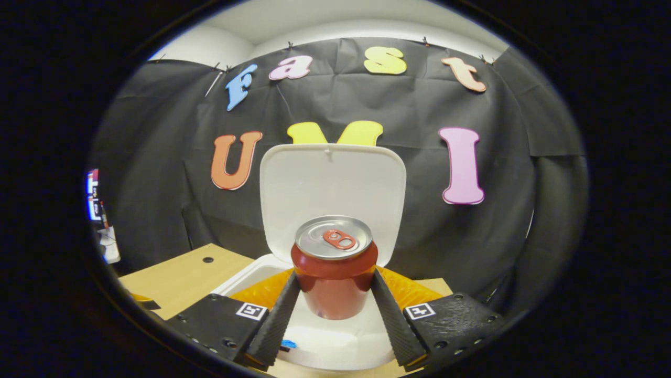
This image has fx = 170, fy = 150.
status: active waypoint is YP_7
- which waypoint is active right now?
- the active waypoint is YP_7.
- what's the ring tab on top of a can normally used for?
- pulling the can open
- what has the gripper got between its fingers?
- a red drink can
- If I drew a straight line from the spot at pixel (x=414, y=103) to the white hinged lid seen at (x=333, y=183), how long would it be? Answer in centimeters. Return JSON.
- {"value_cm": 54.6}
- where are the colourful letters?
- they're on the black cloth hanging at the back.
